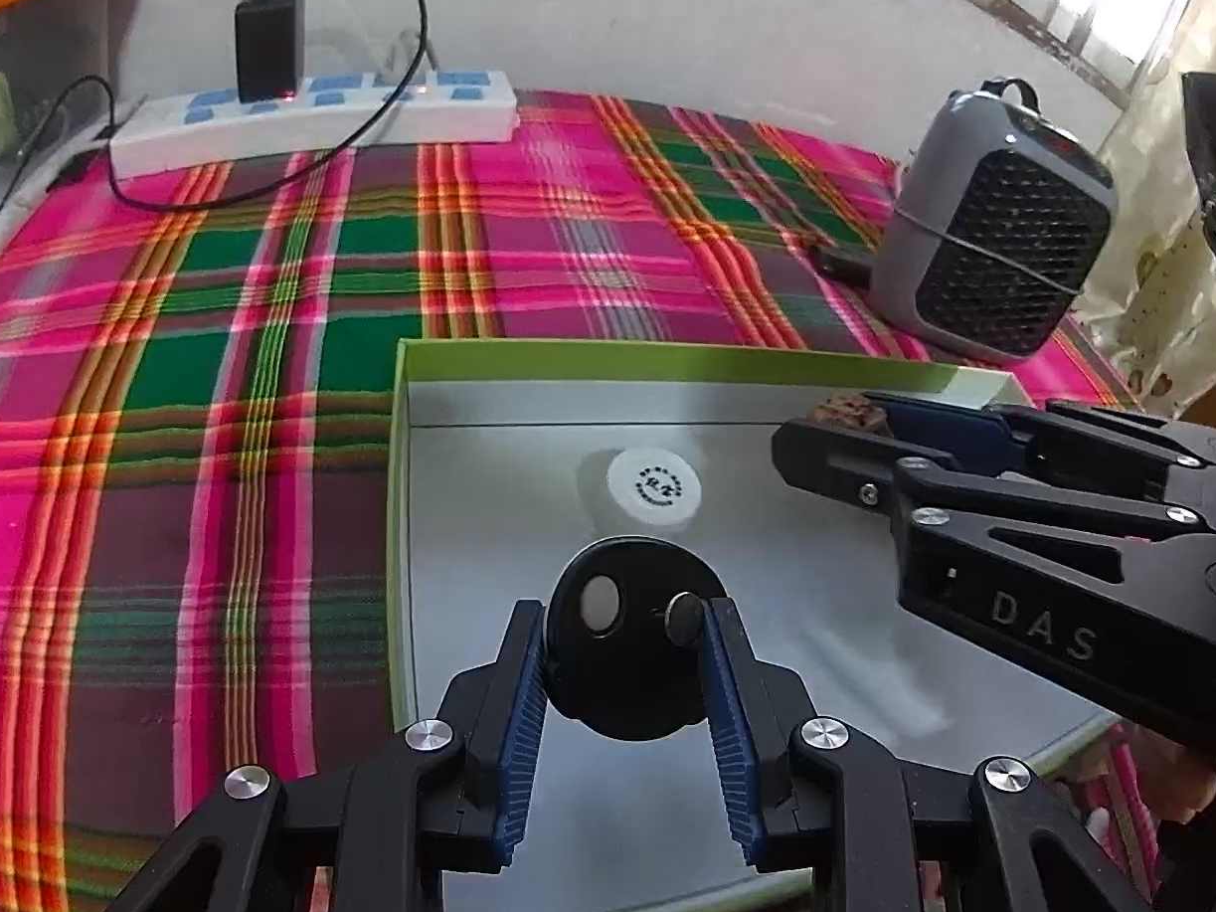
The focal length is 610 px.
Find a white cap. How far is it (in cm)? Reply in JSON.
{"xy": [654, 487], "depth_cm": 16.2}
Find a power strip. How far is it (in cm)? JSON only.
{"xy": [306, 119], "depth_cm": 26.8}
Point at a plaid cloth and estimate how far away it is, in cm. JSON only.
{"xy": [127, 383], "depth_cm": 16.2}
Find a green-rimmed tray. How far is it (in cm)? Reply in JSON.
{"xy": [398, 423], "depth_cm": 14.3}
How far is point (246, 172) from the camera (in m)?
0.259
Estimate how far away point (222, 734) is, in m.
0.112
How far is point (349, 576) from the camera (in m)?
0.146
